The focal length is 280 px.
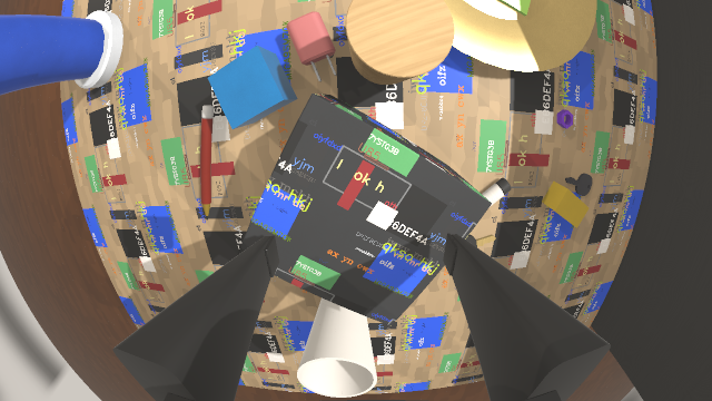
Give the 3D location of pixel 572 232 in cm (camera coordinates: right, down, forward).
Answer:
(25.9, 3.8, 25.9)

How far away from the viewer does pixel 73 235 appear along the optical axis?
1.06m

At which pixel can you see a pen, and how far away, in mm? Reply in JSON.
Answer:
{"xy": [206, 157], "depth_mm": 223}

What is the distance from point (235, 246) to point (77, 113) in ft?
0.93

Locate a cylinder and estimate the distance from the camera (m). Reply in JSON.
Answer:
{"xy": [398, 38], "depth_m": 0.121}

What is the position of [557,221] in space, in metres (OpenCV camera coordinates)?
(0.228, 0.023, 0.254)

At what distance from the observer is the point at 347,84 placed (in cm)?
21.1

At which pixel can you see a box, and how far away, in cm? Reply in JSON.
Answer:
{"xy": [361, 211], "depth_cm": 15.0}

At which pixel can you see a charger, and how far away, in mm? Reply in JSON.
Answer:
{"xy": [312, 40], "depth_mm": 180}

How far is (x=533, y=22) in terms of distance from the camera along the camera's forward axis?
0.580 ft

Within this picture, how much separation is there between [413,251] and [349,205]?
0.155 ft

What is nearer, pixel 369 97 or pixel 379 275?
pixel 379 275

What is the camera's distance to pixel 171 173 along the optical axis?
239 mm

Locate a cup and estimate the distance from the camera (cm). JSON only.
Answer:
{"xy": [343, 343], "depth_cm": 19.9}

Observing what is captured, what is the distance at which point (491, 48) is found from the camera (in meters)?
0.18

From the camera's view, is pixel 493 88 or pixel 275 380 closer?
pixel 493 88

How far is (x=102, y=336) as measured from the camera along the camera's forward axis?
4.703ft

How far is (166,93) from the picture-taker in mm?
209

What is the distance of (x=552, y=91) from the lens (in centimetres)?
20.4

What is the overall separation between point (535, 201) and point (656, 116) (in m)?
0.35

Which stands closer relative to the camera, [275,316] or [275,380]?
[275,316]

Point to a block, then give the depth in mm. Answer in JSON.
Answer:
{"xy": [565, 204], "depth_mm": 219}

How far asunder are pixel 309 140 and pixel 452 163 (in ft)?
0.48
